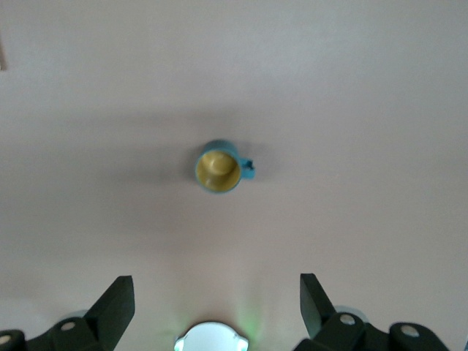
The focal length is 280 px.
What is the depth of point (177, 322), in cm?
72.1
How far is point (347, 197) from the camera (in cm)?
60.1
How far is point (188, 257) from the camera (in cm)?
65.4
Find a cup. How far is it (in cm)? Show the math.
Position in the image: (220, 168)
Endpoints: (205, 189), (237, 152)
Size in the image = √((237 - 205)² + (189 - 152)²) = 49 px
Physical size ≈ 9.3 cm
Depth = focal length × physical size / size in the image = 280 × 9.3 / 49 = 53.1 cm
